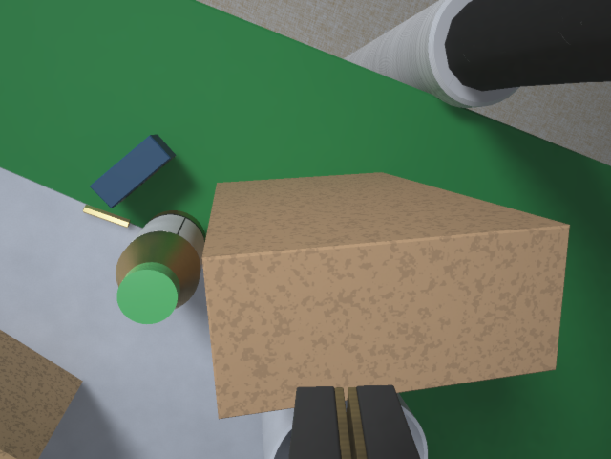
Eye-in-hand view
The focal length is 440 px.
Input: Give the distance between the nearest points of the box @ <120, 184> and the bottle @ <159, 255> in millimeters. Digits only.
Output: 23
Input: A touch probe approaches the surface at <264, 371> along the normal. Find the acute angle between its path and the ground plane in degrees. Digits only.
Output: 90
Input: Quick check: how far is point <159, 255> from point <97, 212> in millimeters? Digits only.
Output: 109
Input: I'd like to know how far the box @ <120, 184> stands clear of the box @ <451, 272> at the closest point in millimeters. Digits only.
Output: 36
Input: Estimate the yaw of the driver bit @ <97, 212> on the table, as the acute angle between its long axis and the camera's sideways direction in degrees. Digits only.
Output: 23
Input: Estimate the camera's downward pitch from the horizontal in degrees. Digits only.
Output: 74
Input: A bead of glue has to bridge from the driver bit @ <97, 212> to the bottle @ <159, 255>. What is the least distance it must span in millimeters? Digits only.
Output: 11
